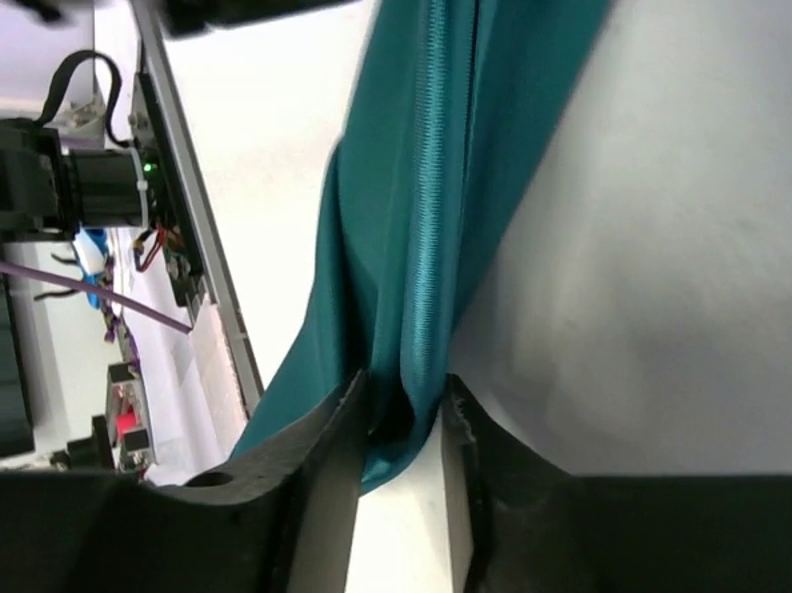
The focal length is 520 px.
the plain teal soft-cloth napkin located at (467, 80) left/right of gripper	right
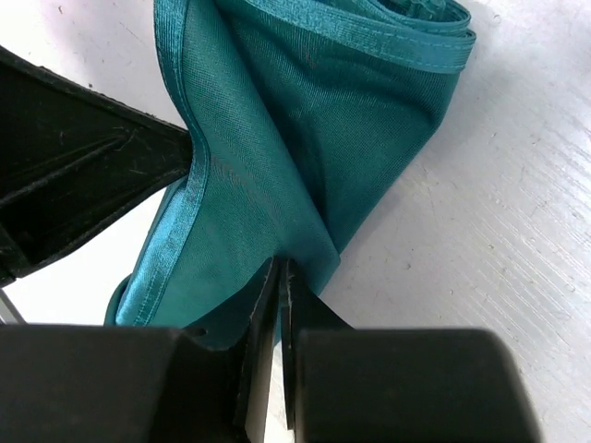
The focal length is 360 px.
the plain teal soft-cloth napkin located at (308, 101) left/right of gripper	right
